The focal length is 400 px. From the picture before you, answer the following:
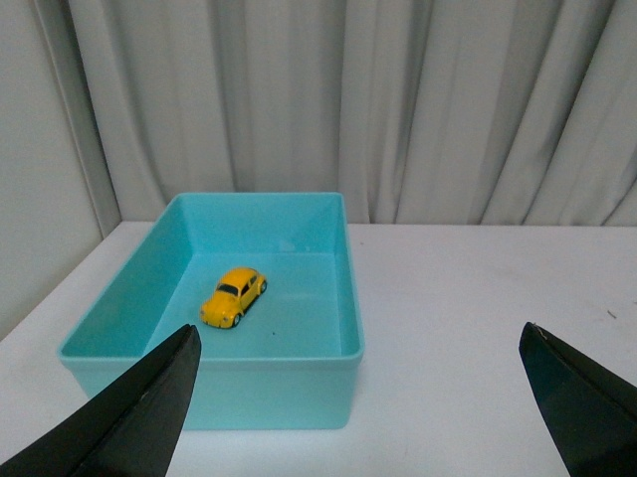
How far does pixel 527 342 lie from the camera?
9.9cm

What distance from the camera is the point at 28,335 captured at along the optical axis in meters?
0.46

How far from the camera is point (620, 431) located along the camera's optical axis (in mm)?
72

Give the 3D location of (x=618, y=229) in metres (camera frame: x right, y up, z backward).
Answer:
(0.554, 0.028, -0.725)

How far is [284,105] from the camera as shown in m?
0.57

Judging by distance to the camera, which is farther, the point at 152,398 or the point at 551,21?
the point at 551,21

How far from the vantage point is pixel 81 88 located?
1.879 ft

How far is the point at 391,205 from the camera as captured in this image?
0.65 m

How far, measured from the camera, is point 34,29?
49.0cm

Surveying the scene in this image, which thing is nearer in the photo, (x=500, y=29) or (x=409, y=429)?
(x=409, y=429)

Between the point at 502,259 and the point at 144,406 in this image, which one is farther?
the point at 502,259

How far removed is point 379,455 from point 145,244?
32.9cm

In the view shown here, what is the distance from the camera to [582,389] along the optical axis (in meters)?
0.08

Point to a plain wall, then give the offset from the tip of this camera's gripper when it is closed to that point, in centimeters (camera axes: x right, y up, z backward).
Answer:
[41,170], offset (-37.1, 11.8, -41.3)

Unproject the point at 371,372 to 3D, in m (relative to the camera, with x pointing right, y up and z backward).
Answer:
(0.057, -0.136, -0.420)

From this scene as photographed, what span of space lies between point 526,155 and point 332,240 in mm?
323

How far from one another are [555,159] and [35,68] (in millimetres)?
733

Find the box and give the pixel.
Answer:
[299,389]

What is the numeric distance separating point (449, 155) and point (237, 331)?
40.3cm
